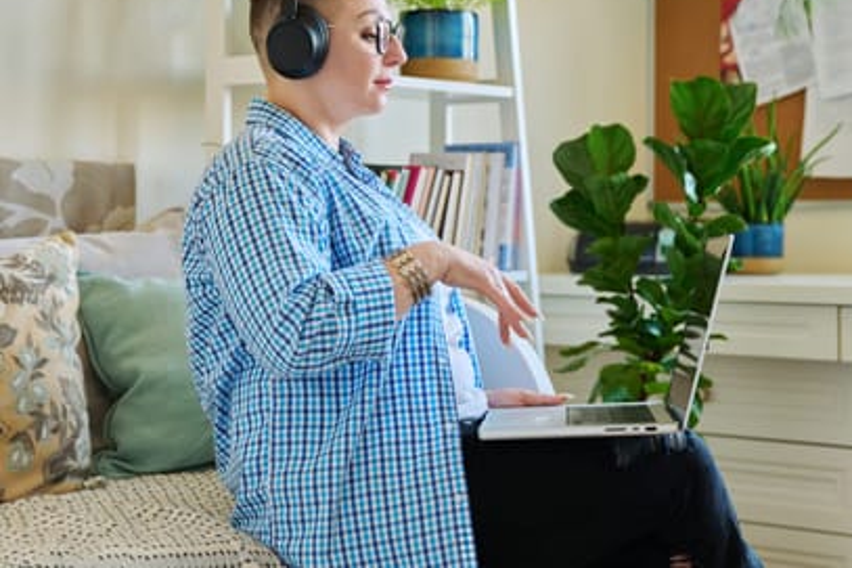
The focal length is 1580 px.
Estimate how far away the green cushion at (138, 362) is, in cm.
207.6
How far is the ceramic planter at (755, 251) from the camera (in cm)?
297.7
